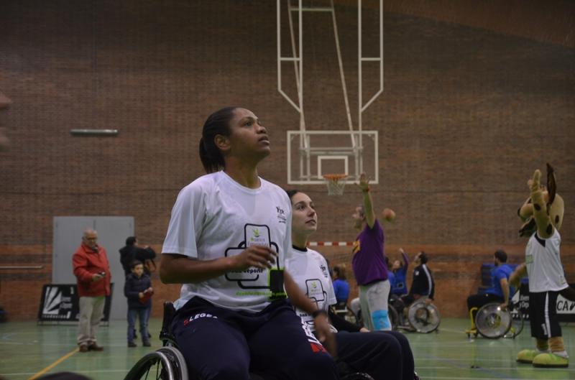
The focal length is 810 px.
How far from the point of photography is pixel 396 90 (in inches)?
836

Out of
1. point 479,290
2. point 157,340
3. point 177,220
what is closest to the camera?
point 177,220

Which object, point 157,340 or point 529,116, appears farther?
point 529,116

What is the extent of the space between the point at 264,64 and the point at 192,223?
1789 centimetres

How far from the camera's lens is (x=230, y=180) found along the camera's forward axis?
374 cm

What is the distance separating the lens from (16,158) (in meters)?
20.7

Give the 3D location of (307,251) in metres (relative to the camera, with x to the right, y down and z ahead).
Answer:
(0.13, 0.41, 5.35)

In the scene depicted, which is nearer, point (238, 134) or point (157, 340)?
point (238, 134)

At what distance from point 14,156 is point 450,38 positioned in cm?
1177

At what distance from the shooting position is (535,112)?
21.4m

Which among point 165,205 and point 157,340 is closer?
point 157,340

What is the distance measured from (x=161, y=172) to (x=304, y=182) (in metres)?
5.79

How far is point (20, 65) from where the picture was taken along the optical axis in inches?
822

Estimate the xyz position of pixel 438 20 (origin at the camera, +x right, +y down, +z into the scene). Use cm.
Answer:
(402, -451, 2148)

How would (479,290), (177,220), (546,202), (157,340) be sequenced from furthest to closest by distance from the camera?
(479,290)
(157,340)
(546,202)
(177,220)

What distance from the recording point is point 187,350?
11.1 ft

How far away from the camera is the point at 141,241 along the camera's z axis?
20.7 m

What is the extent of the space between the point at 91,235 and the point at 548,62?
561 inches

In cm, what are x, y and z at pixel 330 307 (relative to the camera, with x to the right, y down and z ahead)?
(28, 78, 532)

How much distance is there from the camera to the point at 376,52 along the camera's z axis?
21.2 metres

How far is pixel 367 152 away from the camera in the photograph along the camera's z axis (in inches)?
688

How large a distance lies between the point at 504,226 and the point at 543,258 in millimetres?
12141

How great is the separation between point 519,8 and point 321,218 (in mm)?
7660
